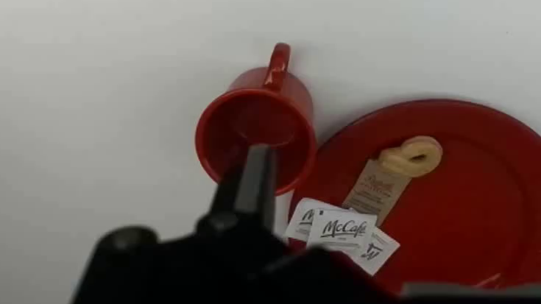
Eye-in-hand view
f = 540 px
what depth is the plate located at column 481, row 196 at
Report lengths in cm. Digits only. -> 48.4
